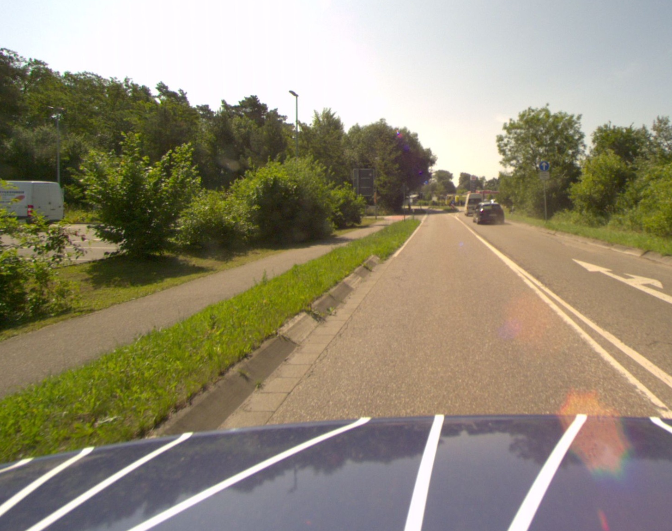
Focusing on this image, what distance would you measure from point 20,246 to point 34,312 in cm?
114

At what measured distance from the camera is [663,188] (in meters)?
11.6

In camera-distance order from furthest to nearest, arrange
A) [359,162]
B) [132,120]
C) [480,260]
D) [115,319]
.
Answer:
[359,162], [132,120], [480,260], [115,319]

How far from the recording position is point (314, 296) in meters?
7.24

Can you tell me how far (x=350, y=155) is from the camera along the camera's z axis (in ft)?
209

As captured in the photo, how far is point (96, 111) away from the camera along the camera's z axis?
217 ft

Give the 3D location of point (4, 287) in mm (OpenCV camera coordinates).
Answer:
(-4973, 240, 8234)

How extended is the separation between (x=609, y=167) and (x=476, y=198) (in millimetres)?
20135

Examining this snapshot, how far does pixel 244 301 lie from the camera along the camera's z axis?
8.32 meters

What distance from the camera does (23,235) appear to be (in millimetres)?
8820

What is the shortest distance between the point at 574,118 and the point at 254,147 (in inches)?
1502

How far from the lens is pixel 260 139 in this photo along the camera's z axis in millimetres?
54039

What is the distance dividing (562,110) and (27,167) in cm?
5456

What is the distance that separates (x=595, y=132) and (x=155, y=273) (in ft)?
125

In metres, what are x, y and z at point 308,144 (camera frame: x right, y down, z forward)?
(-3.33, -16.81, 59.39)

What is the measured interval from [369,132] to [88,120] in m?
37.8

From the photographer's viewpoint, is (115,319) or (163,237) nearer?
(115,319)

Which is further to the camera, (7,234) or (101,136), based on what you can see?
(101,136)

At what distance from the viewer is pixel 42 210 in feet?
87.0

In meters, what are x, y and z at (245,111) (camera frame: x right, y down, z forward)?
(-13.83, -25.18, 71.24)

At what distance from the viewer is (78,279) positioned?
11846mm

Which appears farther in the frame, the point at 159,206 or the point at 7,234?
the point at 159,206

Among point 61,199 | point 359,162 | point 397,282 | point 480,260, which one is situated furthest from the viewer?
point 359,162
